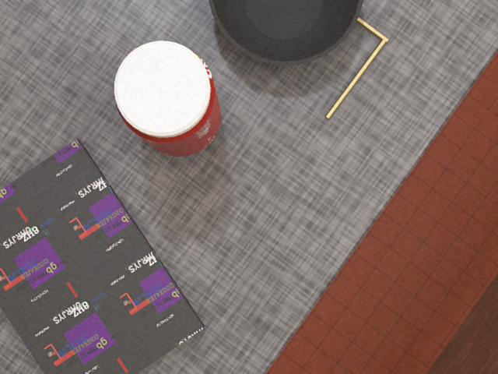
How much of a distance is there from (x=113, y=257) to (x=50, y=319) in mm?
66

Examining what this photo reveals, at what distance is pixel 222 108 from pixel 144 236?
0.378 ft

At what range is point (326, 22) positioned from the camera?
65.8 cm

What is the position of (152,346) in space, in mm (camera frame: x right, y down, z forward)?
(-73, 119, 647)

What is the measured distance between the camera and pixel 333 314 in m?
1.337

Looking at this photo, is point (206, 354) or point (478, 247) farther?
point (478, 247)

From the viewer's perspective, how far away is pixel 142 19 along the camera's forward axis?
668 mm

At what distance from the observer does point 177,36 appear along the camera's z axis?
66.8cm

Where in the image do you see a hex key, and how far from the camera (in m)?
[362,68], 0.663 m

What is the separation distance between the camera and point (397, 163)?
0.664 metres

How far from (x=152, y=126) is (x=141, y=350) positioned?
204 mm

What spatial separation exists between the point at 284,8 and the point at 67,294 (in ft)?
0.895

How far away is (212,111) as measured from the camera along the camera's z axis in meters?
0.554

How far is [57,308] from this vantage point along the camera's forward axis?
64.8 centimetres

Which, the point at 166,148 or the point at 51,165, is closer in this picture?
the point at 166,148

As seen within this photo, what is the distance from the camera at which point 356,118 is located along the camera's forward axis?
26.19 inches

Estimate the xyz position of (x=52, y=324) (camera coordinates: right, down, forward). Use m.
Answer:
(-0.148, 0.103, 0.648)

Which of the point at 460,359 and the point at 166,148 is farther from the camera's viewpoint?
the point at 460,359
